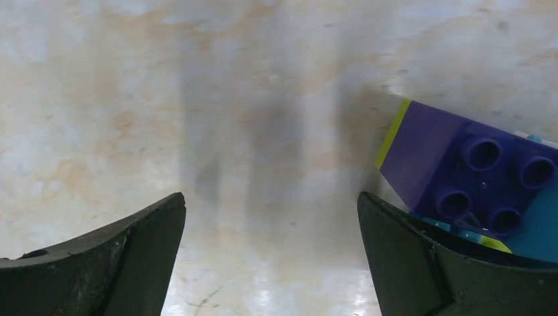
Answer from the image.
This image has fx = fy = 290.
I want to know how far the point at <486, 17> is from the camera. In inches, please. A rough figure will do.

5

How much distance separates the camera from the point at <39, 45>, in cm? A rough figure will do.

14

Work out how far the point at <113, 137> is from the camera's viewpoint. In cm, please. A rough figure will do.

15

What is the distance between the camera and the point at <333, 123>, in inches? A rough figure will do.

6

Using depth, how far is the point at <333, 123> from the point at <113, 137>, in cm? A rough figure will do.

12

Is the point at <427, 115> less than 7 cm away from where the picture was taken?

no

